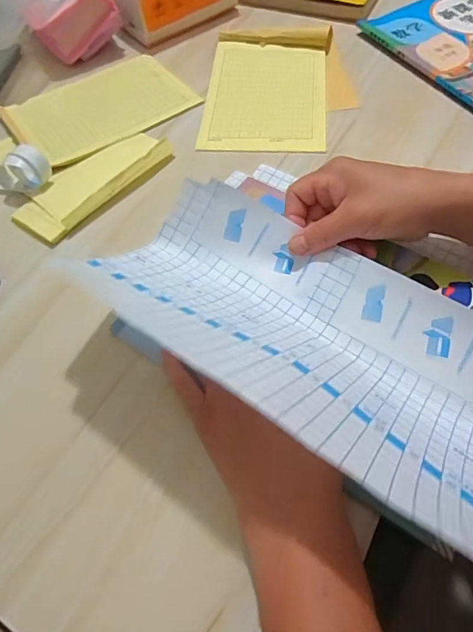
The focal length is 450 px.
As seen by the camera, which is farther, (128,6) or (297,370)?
(128,6)

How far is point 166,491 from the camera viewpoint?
0.29 m

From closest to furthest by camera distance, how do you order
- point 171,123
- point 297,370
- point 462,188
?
point 297,370
point 462,188
point 171,123

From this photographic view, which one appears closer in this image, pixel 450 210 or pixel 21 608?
pixel 21 608

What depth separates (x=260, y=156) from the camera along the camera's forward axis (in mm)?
429

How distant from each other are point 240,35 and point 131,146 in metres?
0.21

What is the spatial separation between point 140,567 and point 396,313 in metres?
0.22

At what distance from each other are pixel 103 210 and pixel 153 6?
11.31 inches

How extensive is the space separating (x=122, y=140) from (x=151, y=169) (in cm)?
6.3

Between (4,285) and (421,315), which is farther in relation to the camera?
(4,285)

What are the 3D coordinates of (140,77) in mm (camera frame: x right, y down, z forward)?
(-112, -278, 502)

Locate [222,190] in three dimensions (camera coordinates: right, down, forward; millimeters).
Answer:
(-11, -97, 337)

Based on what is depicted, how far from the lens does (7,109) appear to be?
480 mm

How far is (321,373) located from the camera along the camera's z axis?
0.831 ft

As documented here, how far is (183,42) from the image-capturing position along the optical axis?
1.768 feet

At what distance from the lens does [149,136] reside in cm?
45.3

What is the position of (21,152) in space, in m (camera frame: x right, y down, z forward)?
(-0.190, -0.147, 0.396)

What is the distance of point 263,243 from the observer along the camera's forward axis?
345 millimetres

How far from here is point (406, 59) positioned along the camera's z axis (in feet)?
1.54

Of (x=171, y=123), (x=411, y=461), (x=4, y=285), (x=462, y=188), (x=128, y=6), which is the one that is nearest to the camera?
(x=411, y=461)

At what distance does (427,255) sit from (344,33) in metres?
0.36

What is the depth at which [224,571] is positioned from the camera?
263 mm

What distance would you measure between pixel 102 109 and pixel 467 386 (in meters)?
0.44
